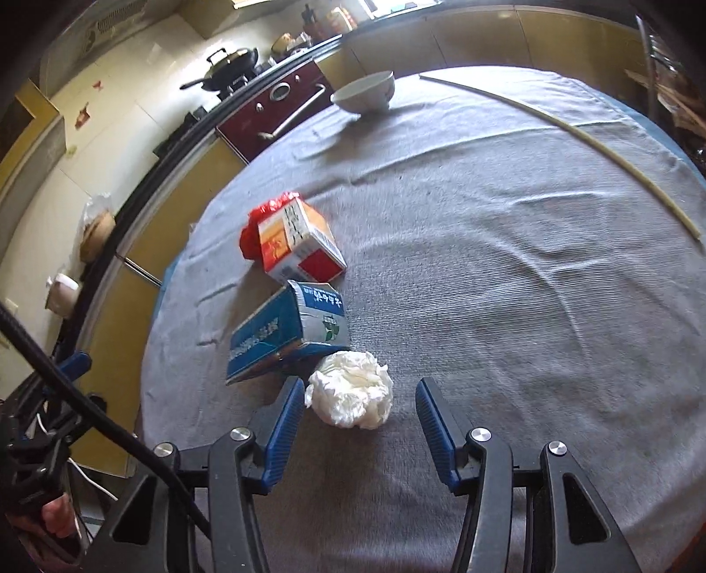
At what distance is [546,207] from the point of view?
158 millimetres

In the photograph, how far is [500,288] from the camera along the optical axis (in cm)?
15.3

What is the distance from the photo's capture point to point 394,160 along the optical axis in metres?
0.267

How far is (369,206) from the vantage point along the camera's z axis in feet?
0.810

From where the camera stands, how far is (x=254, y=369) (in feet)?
0.496

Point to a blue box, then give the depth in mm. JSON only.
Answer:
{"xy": [287, 331], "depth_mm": 143}

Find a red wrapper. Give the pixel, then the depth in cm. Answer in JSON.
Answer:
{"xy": [262, 213], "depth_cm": 25.0}

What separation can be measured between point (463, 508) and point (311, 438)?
0.107 m

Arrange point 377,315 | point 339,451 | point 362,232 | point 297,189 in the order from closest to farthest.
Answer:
point 339,451 < point 377,315 < point 362,232 < point 297,189

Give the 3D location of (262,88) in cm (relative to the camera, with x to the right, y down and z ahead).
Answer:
(-31.1, -72.4, 62.1)

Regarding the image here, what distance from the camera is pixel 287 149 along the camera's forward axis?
1.536 feet

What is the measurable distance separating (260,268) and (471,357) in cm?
23.7

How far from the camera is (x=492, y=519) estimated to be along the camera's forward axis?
0.140ft

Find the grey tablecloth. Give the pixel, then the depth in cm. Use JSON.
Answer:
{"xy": [508, 265], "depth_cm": 15.6}

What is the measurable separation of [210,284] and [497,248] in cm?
34.5

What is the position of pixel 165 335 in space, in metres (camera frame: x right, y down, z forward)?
(-0.305, 0.038, 0.350)

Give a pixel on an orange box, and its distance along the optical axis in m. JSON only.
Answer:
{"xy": [300, 247], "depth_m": 0.190}

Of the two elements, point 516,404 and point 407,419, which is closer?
point 516,404

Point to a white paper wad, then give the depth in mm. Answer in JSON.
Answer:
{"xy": [351, 395], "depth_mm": 114}

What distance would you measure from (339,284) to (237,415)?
0.468 feet

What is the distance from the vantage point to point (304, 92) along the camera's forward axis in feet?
2.459

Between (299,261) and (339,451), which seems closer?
(339,451)
